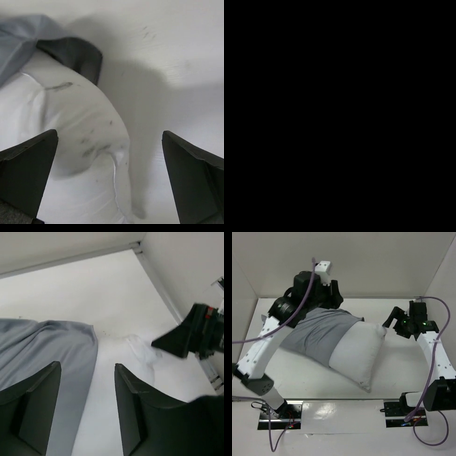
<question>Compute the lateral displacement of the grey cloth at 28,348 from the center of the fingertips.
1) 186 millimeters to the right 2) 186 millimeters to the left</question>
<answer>2)</answer>
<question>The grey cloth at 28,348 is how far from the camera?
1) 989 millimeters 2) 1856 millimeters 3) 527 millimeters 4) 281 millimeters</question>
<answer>3)</answer>
